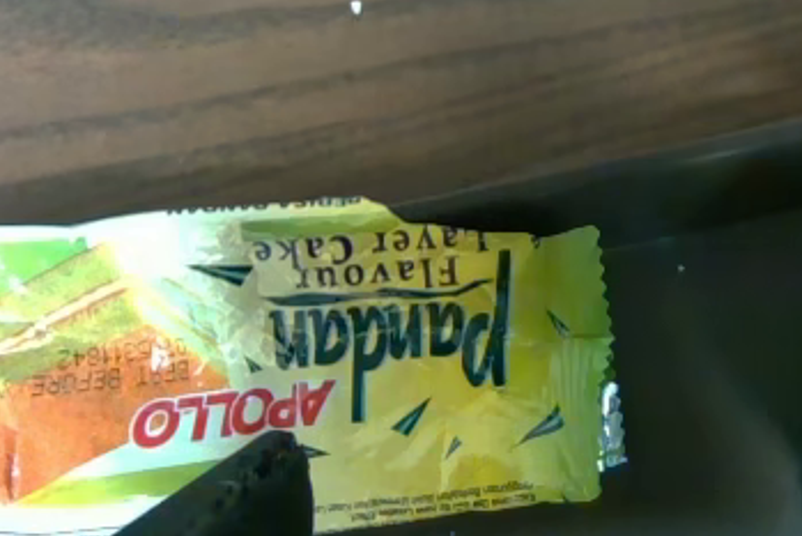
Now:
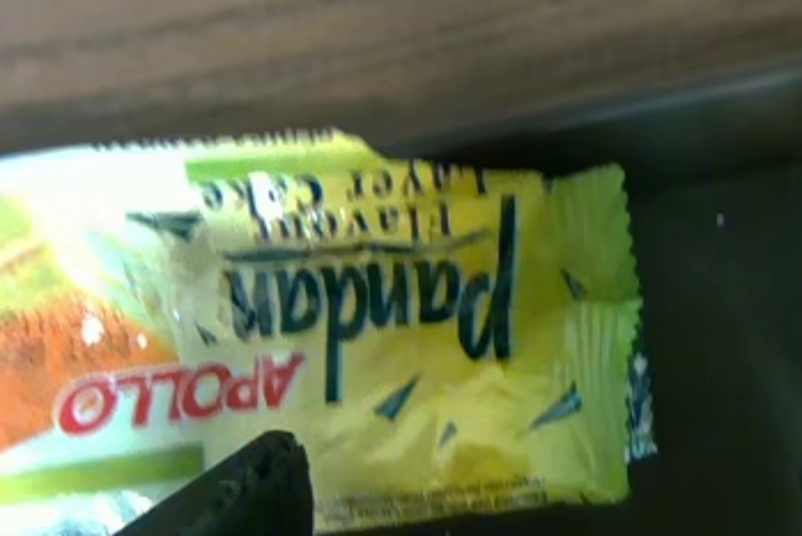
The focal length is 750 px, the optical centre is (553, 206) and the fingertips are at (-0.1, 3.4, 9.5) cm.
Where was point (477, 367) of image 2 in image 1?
[478, 391]
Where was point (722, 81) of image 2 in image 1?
[686, 155]
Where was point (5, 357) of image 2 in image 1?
[89, 382]
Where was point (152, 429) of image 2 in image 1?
[208, 442]
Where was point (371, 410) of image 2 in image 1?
[389, 427]
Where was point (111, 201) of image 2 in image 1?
[178, 254]
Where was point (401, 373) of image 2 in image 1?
[414, 397]
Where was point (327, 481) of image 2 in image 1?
[353, 486]
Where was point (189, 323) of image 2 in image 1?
[239, 354]
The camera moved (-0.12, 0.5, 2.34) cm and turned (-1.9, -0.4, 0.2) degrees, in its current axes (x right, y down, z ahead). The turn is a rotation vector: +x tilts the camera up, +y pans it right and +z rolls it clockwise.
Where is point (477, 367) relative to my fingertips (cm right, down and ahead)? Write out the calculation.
Match in image 1: (478, 391)
Lens distortion: small
Corrected for the turn = (478, 391) rotated by (1.9, 0.4, -0.2) degrees = (484, 365)
Parallax in x = 484 - 477 = 7 px, too small to triangulate
Depth by eye ~ 11.0 cm
Right of the camera = (x - centre x) * depth / focal length = (477 - 553) * 11.0 / 750 = -1.1 cm
Down from the camera = (y - centre y) * depth / focal length = (367 - 206) * 11.0 / 750 = 2.4 cm
Offset = (right, down, depth) - fingertips = (-1.1, 2.4, 11.0) - (-0.1, 3.4, 9.5) = (-1.0, -1.0, 1.5) cm
Would the fingertips close on that exact spot? no
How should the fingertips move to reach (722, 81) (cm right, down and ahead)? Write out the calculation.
Match in image 1: (686, 155)
Lens distortion: small
Corrected for the turn = (686, 155) rotated by (1.9, 0.4, -0.2) degrees = (692, 129)
Parallax in y = 129 - 81 = 48 px
Pixels from centre = 129 - 206 = -77 px
Depth = (focal length * move down - pixels from centre * move ahead) / parallax = (750 * 0.5 - (-77) * 2.34) / 48 = (375 - (-180.18)) / 48 = 555.18 / 48 = 11.6 cm
Right of the camera = (x - centre x) * depth / focal length = (722 - 553) * 11.6 / 750 = 2.6 cm
Down from the camera = (y - centre y) * depth / focal length = (81 - 206) * 11.6 / 750 = -1.9 cm
Offset = (right, down, depth) - fingertips = (2.6, -1.9, 11.6) - (-0.1, 3.4, 9.5) = (2.7, -5.3, 2.1) cm
Would the fingertips close on that exact spot? no
